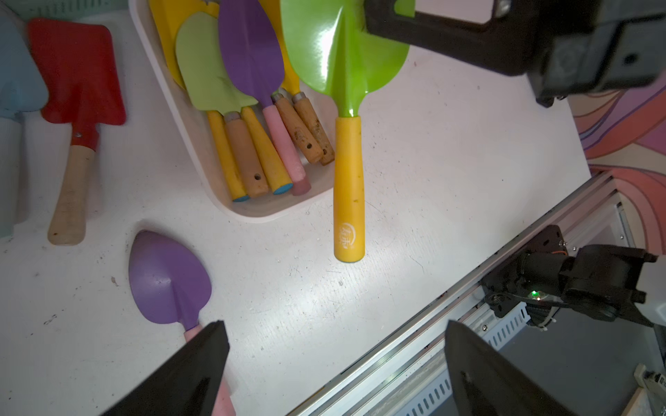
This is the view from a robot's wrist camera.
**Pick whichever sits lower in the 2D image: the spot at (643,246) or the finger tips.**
The finger tips

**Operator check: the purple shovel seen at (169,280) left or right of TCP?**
Left

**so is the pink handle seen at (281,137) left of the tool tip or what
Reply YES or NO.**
YES

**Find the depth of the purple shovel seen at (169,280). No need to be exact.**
25 cm

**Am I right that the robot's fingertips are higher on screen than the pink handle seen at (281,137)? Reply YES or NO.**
NO

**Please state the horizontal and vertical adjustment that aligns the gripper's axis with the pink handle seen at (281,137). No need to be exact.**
Left: 6 cm; up: 3 cm

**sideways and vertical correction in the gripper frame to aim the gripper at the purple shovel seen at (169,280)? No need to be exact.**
Left: 18 cm; down: 10 cm

